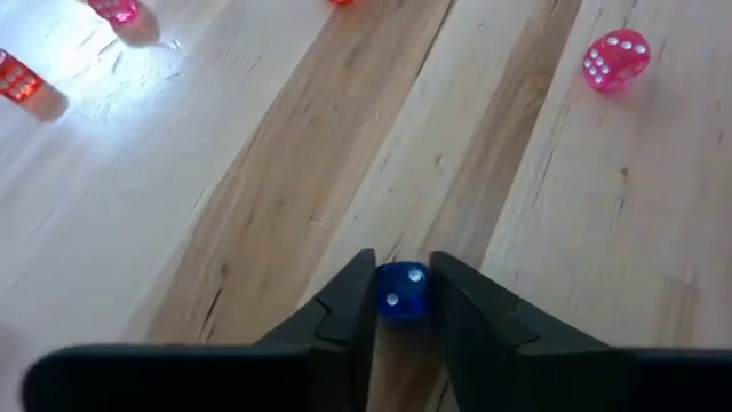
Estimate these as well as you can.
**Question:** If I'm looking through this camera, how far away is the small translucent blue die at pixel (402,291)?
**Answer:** approx. 88 millimeters

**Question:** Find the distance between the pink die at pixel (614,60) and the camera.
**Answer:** approx. 109 millimeters

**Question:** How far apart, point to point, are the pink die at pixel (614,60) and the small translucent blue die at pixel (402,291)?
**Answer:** approx. 94 millimeters

